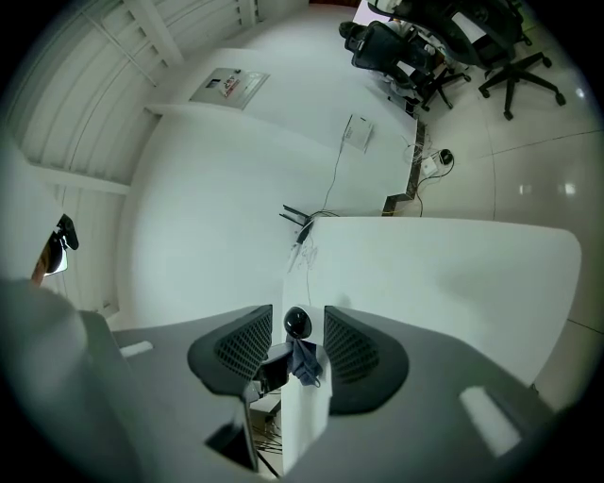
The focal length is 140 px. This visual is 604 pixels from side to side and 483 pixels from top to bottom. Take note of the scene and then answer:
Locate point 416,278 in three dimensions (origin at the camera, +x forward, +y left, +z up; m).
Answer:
(0.154, -0.156, -0.056)

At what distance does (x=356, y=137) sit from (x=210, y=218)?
4.434 ft

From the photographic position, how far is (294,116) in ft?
2.894

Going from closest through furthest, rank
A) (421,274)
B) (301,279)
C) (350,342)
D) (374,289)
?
(350,342), (421,274), (374,289), (301,279)

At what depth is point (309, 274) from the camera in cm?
60.3

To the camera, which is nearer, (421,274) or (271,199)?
(421,274)

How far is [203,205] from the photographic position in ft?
3.556

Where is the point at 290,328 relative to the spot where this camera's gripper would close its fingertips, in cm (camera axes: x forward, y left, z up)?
(13.2, 1.0, -11.8)

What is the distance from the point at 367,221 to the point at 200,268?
136.9cm

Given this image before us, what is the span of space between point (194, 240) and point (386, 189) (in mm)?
1718

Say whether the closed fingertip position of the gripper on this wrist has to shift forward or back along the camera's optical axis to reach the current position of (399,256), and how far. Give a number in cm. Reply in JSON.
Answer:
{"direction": "forward", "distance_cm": 9.1}

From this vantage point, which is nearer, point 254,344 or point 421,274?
point 254,344

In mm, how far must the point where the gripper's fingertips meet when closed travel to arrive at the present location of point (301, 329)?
173

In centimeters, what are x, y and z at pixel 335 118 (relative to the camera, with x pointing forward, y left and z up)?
(90.9, -28.3, 92.7)

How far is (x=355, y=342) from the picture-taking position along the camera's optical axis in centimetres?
6.7

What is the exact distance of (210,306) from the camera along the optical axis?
46.12 inches

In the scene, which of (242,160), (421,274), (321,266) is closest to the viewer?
(421,274)

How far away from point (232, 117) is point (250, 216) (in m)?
0.830

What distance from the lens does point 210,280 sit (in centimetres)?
115.2

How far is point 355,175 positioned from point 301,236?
637 mm

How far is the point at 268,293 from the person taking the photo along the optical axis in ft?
4.022

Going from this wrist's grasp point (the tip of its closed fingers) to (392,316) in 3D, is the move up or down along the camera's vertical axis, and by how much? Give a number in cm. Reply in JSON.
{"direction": "down", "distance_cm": 5.9}

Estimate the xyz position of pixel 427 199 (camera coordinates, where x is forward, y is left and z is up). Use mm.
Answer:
(886, -1008, 296)

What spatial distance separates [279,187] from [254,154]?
36.1cm

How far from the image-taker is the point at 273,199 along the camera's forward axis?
1140 mm

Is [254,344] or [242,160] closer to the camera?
[254,344]

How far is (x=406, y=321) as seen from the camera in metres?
0.142
